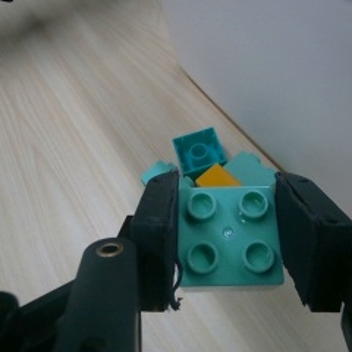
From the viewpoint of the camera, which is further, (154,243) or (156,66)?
(156,66)

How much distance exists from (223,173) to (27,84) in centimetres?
23.7

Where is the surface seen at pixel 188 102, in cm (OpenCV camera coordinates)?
(1.2, -6.5, 27.9)

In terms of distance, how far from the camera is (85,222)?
9.34 inches

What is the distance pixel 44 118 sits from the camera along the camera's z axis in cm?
29.9

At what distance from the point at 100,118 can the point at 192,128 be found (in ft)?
0.278

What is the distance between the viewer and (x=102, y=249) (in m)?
0.072

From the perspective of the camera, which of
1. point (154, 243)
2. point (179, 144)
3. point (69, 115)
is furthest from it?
point (69, 115)

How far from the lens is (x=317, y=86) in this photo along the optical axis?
133mm

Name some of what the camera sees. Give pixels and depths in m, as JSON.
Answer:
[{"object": "orange brick", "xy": [216, 176], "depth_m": 0.200}, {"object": "teal four-stud brick", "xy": [226, 236], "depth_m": 0.101}]

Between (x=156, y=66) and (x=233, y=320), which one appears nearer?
(x=233, y=320)

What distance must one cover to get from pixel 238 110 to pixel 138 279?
17.8cm

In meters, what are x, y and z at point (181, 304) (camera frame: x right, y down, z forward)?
(0.004, 0.079, 0.195)

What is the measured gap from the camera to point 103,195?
0.246m

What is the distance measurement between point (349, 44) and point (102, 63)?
266 mm

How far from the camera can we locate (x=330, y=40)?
112 mm

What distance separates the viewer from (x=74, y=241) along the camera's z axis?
0.758ft

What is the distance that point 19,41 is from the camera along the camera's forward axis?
36.8 centimetres
